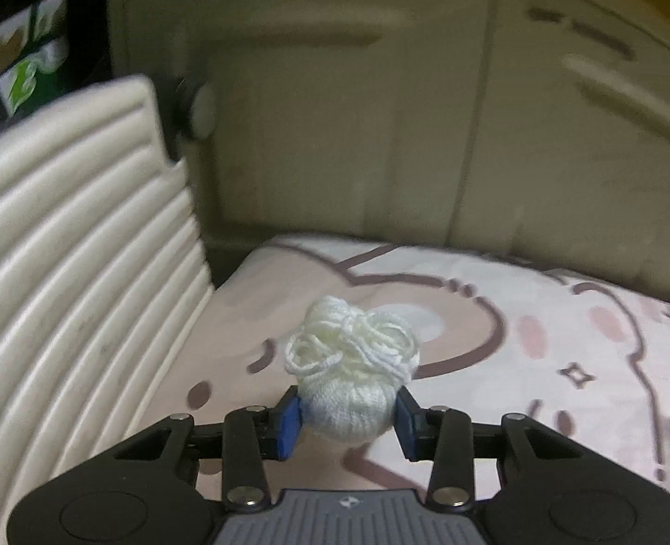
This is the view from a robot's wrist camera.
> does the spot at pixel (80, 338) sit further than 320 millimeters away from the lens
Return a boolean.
false
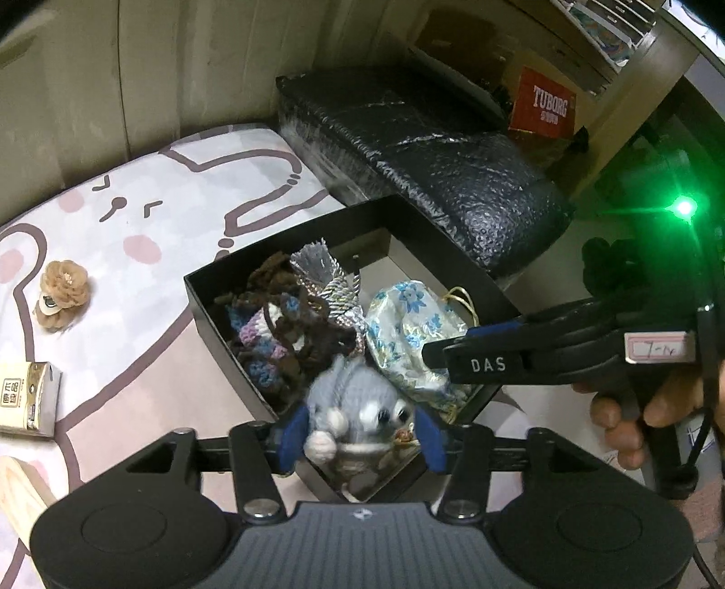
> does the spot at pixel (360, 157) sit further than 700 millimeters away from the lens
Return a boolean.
false
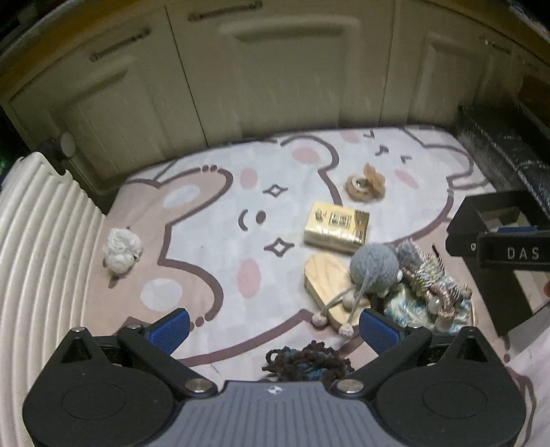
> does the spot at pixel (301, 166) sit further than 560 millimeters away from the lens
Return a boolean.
false
